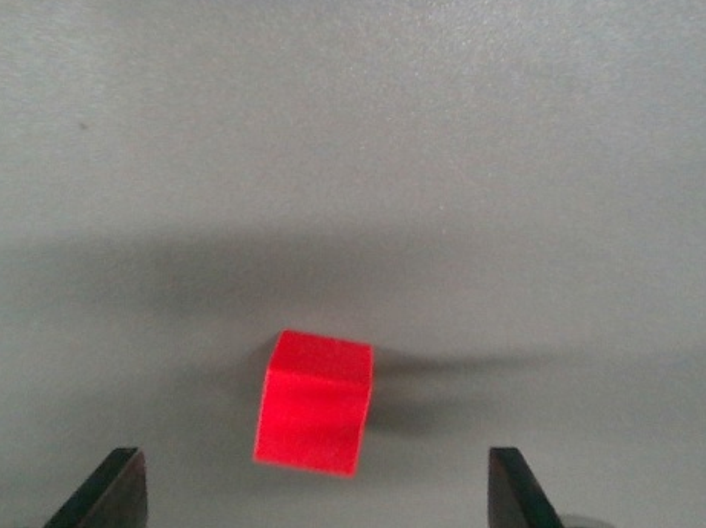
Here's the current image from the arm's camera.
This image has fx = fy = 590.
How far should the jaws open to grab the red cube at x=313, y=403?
1.4in.
